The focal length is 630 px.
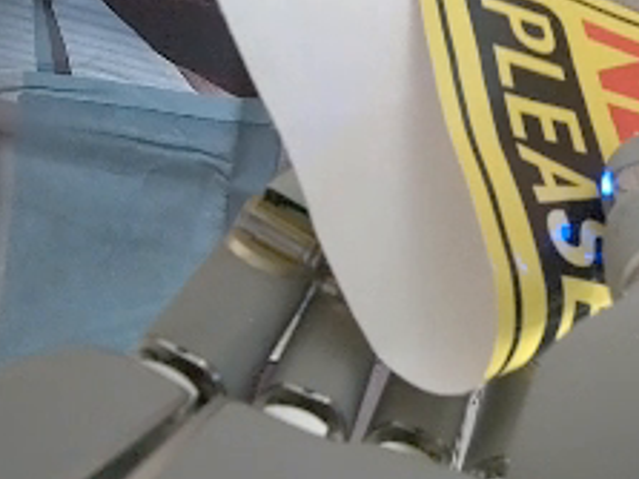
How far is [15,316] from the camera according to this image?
69.6 cm

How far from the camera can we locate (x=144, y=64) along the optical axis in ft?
2.100

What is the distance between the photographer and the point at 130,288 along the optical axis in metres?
0.684

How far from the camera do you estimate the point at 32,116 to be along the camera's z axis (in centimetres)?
66.6

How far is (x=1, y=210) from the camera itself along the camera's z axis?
68.3cm

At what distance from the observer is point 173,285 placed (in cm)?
68.1

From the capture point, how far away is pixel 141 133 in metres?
0.661

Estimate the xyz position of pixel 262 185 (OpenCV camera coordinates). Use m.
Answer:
(-0.046, -0.047, 0.650)

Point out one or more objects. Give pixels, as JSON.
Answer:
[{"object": "sticker", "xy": [548, 162]}]

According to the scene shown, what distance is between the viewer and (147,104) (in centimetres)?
65.2
